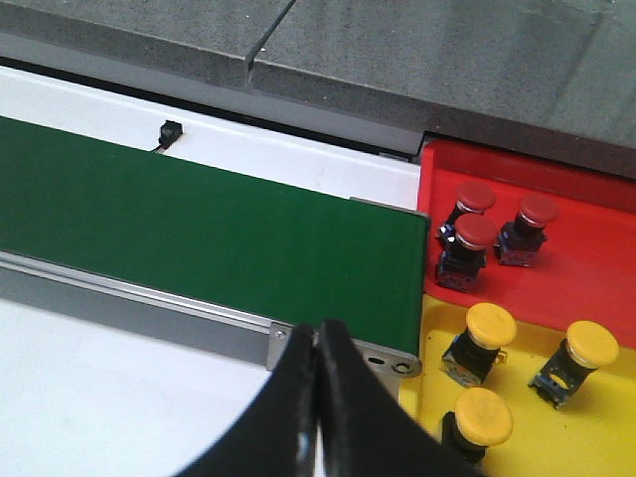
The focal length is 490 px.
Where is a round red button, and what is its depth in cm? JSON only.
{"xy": [540, 209], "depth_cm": 46.9}
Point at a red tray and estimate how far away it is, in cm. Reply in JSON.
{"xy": [581, 278], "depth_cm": 51.5}
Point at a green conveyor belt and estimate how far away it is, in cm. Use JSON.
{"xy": [274, 250], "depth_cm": 40.6}
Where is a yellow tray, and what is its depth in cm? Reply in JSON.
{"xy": [586, 437], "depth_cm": 39.4}
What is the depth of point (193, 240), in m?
0.403
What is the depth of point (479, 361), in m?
0.387
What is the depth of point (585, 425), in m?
0.401
